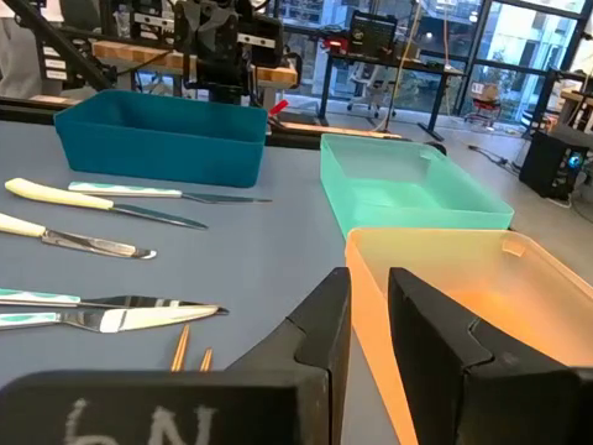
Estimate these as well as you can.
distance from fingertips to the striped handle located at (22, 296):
33 centimeters
